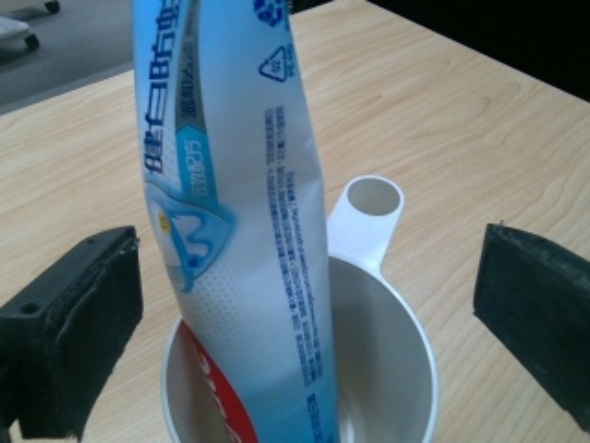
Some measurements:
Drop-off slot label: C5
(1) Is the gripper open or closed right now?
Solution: The gripper is open.
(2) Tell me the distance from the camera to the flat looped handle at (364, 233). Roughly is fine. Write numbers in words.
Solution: fourteen centimetres
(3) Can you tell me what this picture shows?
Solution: A blue and white tube with Chinese writing stands in a white cup on a light wood-grain table, with a dark gripper finger on either side.
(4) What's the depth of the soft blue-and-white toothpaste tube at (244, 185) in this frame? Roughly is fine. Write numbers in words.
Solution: nine centimetres
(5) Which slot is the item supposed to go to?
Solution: It should go to slot C5.
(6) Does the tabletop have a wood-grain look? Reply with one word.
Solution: Yes
